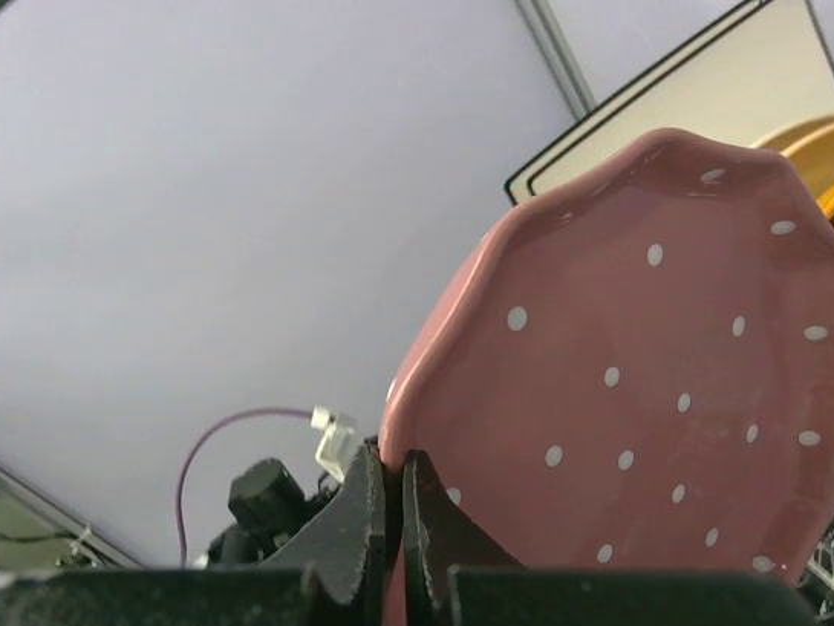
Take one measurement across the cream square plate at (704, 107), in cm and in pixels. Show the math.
True size ≈ 19.3 cm
Edges: (542, 150), (824, 44)
Size in the image = √((824 − 542)² + (150 − 44)²) = 301 px
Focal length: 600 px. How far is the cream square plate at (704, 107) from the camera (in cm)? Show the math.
Depth = focal length × true size / size in the image = 600 × 19.3 / 301 = 38.5 cm
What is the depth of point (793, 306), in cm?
19.5
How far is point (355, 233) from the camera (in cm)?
90.8
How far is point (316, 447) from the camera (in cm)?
102.6
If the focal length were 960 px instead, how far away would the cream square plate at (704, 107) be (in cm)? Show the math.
Depth = focal length × true size / size in the image = 960 × 19.3 / 301 = 61.6 cm
